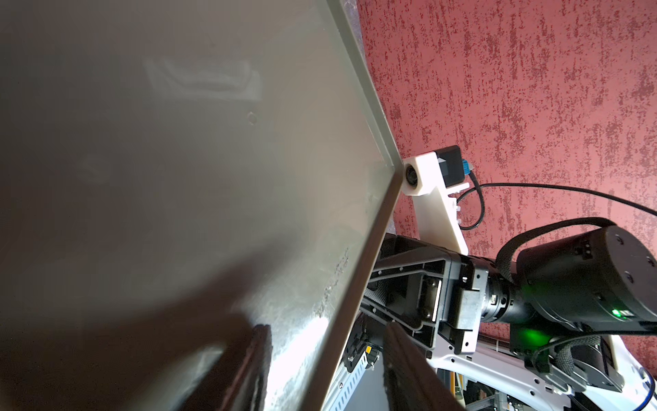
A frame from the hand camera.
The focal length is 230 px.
Q1. Which lies at the greater depth: the point at (458, 327) or the point at (597, 373)?
A1. The point at (597, 373)

Q2. Work out how far the point at (276, 182) is from the camera's viewpoint. Use m. No need to be exact.
A2. 0.10 m

Q3. Tell me the distance from the viewpoint to the point at (511, 200). Use m. No need to be exact.
A3. 0.58 m

Q4. Find which of the point at (519, 101) and the point at (421, 309) lies farther from the camera.
A4. The point at (519, 101)

Q5. Work out how far the point at (184, 112) is from the camera's viewpoint. Use m. No need to be exact.
A5. 0.07 m

Q6. how far the point at (597, 373) from the point at (276, 182)
Use m. No need to be exact.
A6. 0.32 m

